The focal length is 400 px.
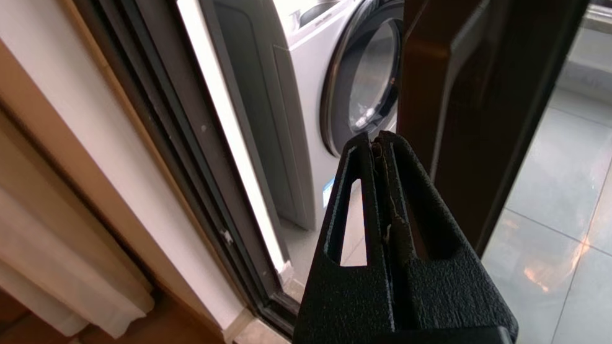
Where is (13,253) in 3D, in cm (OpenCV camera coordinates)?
(-56.9, 15.8, 84.1)

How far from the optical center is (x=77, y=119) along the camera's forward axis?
0.578m

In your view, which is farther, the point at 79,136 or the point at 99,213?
the point at 99,213

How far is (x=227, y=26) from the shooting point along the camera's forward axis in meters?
0.827

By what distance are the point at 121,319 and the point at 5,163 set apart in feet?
1.820

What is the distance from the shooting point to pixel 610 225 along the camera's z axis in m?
1.076

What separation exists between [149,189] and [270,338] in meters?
0.631

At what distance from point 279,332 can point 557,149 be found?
1053mm

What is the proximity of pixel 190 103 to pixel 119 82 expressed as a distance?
113 mm

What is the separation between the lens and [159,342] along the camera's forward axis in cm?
116.3

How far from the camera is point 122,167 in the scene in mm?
663

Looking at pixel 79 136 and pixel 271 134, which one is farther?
pixel 271 134

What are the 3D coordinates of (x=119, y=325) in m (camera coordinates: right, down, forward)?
(-0.499, 0.413, 1.144)

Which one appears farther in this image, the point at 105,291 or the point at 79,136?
the point at 105,291

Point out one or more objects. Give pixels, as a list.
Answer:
- bar handle [464, 52]

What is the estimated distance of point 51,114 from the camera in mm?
589

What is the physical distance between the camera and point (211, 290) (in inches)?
38.92

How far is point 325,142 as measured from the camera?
3.500 ft
